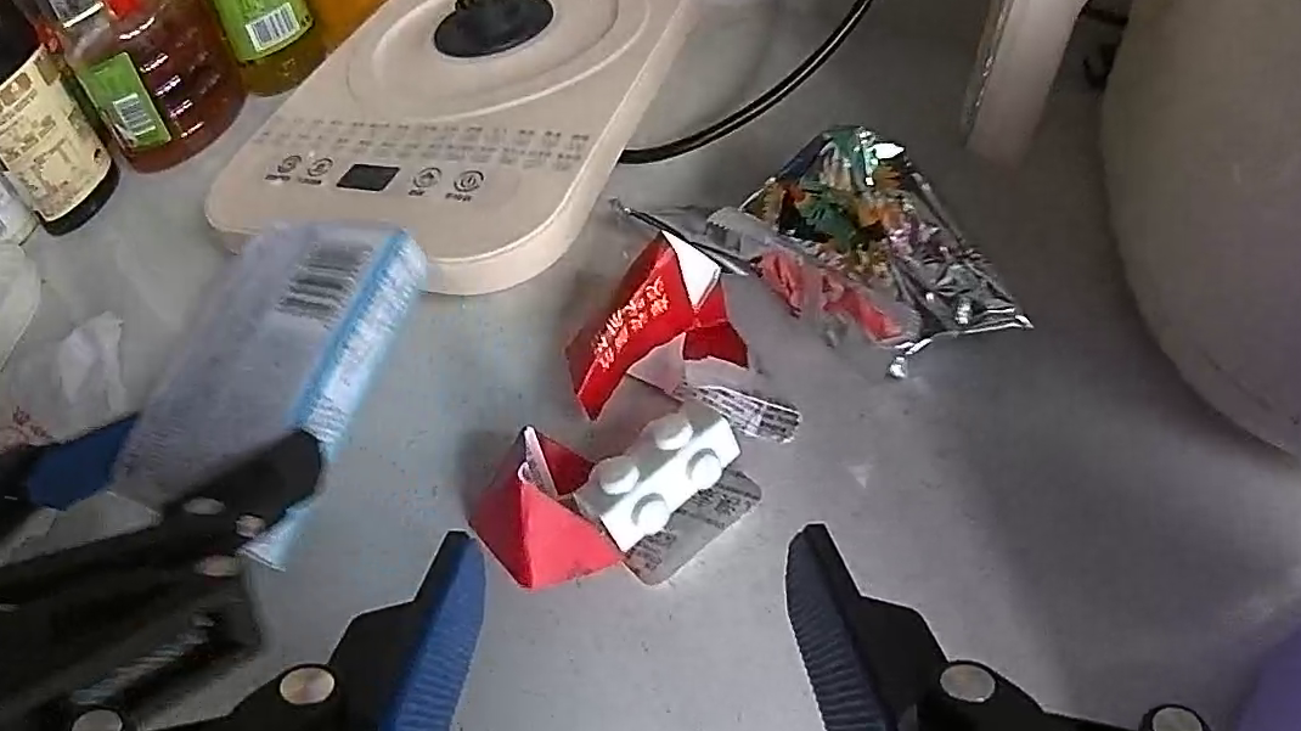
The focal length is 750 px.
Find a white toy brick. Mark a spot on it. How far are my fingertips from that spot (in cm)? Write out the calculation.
Where the fingertips would meet: pixel (639, 556), depth ≈ 12.9 cm
White toy brick: pixel (682, 451), depth ≈ 18.6 cm
Forward = object depth - fingertip depth = 18.6 - 12.9 = 5.7 cm
Right of the fingertips ≈ 1.1 cm
Down from the fingertips ≈ -1.1 cm
Straight-line distance = √(forward² + right² + down²) = √(5.7² + 1.1² + (-1.1)²) = 5.9 cm
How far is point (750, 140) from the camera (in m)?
0.29
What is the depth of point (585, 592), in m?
0.19
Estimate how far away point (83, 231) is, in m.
0.33
